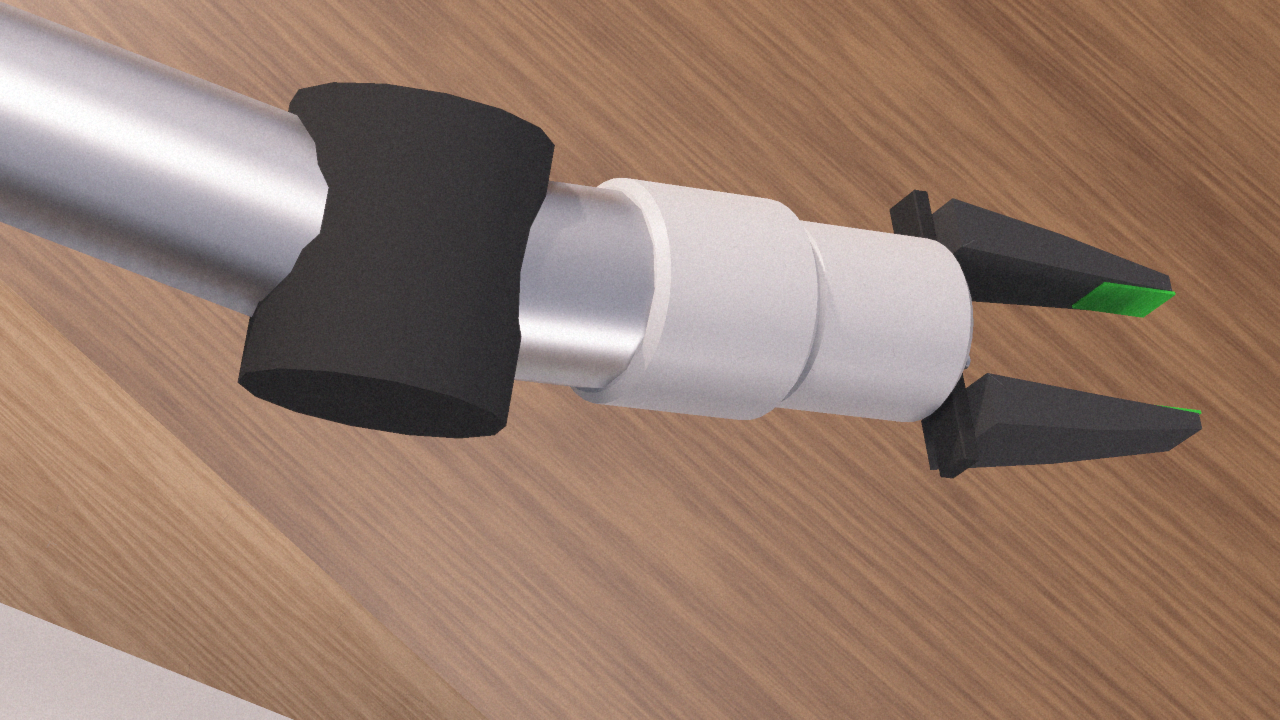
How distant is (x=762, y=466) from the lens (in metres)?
2.454

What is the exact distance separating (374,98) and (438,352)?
76mm

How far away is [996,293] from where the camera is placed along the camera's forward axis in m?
1.427

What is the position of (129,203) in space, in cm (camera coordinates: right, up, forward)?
(-14.5, 4.4, 125.7)

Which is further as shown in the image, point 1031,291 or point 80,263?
point 80,263

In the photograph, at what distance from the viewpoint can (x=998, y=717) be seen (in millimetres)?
2427

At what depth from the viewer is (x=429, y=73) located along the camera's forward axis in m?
2.499

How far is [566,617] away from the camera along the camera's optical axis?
2435mm

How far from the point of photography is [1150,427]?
141.0cm

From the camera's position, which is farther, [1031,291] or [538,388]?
[538,388]

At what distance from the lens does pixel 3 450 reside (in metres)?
1.688

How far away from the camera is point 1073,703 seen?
2429 millimetres

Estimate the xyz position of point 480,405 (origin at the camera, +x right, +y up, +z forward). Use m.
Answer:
(-0.045, -0.013, 1.260)

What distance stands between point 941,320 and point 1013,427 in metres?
0.043

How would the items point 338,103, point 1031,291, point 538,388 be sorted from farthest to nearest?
point 538,388 → point 1031,291 → point 338,103

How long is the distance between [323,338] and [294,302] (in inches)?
0.60

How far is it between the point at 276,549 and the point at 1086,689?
848mm

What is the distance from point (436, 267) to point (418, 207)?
0.018 metres

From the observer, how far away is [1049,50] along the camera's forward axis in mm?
2507

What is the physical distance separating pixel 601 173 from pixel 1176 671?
42.3 cm

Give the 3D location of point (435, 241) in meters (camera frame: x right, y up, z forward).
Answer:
(-0.058, 0.034, 1.254)

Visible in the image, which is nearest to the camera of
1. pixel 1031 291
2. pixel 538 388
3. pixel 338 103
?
pixel 338 103
